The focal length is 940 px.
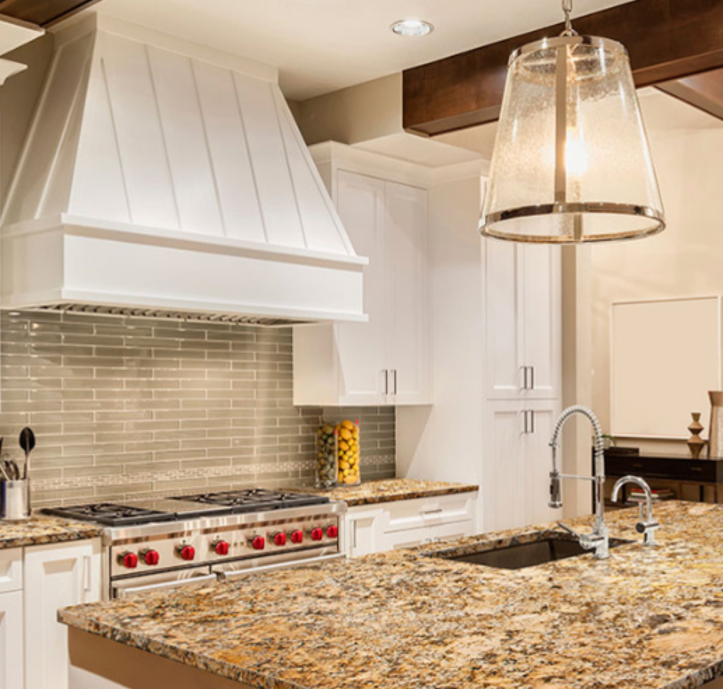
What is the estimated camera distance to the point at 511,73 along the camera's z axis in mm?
2112

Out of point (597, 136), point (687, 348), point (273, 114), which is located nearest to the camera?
point (597, 136)

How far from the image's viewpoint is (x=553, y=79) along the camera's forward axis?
2.03m

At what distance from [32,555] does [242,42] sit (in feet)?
7.74

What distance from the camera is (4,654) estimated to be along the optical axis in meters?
3.31

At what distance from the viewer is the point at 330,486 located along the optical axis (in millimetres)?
4897

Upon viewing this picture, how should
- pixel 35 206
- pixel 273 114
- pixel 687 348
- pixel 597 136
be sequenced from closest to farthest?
pixel 597 136 → pixel 35 206 → pixel 273 114 → pixel 687 348

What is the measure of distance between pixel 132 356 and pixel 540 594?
2.55 m

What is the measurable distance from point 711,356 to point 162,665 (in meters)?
5.70

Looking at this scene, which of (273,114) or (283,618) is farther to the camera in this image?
(273,114)

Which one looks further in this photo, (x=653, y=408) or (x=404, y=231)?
(x=653, y=408)

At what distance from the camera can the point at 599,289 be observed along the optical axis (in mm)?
7599

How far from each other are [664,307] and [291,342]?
11.2ft

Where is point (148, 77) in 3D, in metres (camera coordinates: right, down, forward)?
(-0.89, -1.12, 4.00)

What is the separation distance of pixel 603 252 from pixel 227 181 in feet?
13.8

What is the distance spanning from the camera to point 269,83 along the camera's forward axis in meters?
4.55

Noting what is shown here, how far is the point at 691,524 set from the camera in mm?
3488

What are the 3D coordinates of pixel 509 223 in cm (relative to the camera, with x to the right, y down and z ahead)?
(38, -31, 240)

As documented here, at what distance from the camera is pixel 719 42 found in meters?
3.60

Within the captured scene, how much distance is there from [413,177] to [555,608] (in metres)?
3.44

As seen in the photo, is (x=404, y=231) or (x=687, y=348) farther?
(x=687, y=348)

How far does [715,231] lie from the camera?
6.88m

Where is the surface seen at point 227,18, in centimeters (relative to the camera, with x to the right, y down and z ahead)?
(-56, -135, 397)
